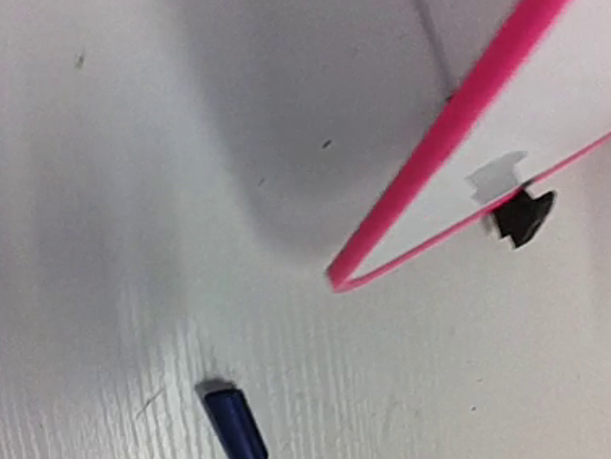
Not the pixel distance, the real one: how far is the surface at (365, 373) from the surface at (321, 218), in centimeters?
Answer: 6.8 centimeters
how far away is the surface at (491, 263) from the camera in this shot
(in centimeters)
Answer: 26.0 centimeters
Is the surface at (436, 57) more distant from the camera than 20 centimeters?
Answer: Yep
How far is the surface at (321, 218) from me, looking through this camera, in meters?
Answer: 0.214 meters
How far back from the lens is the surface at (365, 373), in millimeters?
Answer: 224 millimeters
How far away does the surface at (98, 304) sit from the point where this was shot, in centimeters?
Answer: 17.3 centimeters
